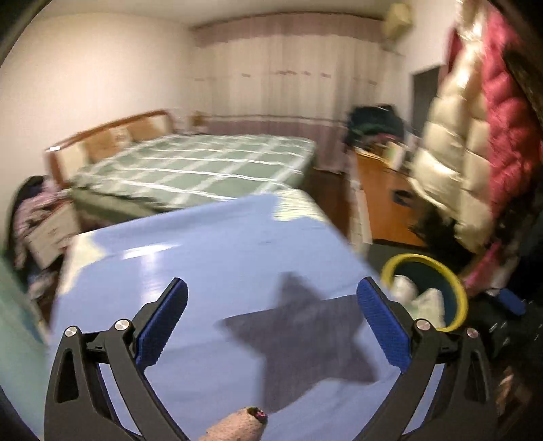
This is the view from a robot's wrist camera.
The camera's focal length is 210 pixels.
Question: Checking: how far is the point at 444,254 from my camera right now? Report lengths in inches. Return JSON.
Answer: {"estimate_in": 17.6}

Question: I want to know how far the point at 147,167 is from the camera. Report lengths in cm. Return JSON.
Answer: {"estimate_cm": 148.5}

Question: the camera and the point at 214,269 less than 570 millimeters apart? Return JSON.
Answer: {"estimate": true}

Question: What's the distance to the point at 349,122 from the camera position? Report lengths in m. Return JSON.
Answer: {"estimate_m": 2.279}

